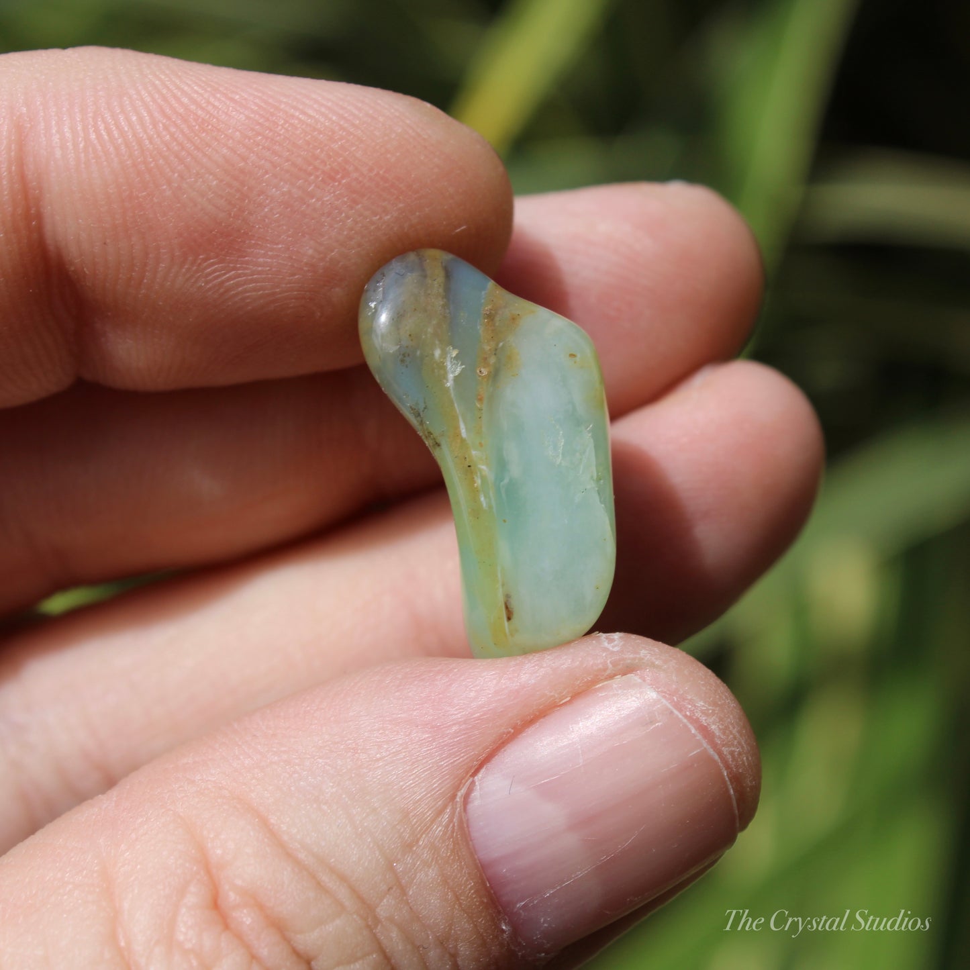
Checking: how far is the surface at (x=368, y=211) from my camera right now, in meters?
Approx. 0.091 meters.
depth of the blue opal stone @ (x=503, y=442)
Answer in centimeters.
Approx. 8.8 centimeters.
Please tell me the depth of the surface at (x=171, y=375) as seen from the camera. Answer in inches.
Approx. 3.9 inches.
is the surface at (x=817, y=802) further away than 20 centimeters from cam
No.
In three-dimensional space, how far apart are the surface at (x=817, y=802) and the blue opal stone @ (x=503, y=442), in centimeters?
Approx. 6.0 centimeters.
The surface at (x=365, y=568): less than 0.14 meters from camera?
Yes.
